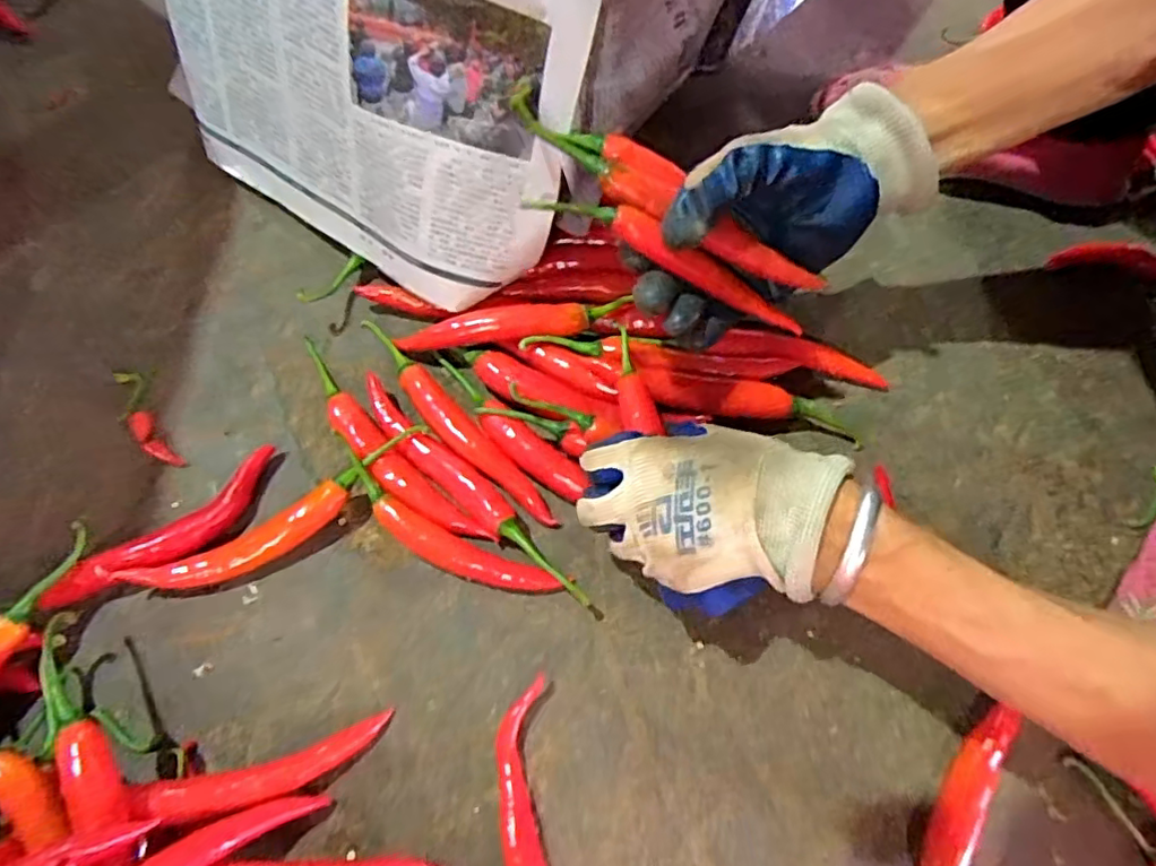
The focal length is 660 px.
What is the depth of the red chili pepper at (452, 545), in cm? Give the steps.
Endpoints: (361, 475), (559, 590)
Actual size ≈ 13.1 cm
Size in pixels = √((559 - 361)² + (590 - 475)²) = 229 px
Depth = focal length · actual size / size in pixels = 660 · 13.1 / 229 = 37.8 cm
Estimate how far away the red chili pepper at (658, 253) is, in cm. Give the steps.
Endpoints: (524, 201), (802, 333)
Actual size ≈ 16.2 cm
Size in pixels = √((802 - 524)² + (333 - 201)²) = 308 px
Depth = focal length · actual size / size in pixels = 660 · 16.2 / 308 = 34.7 cm
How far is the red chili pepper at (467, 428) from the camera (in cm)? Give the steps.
Endpoints: (363, 325), (557, 527)
Actual size ≈ 17.3 cm
Size in pixels = √((557 - 363)² + (527 - 325)²) = 280 px
Depth = focal length · actual size / size in pixels = 660 · 17.3 / 280 = 40.8 cm
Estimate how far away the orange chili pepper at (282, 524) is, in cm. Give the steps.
Endpoints: (114, 581), (426, 430)
Actual size ≈ 20.0 cm
Size in pixels = √((426 - 114)² + (581 - 430)²) = 347 px
Depth = focal length · actual size / size in pixels = 660 · 20.0 / 347 = 38.0 cm
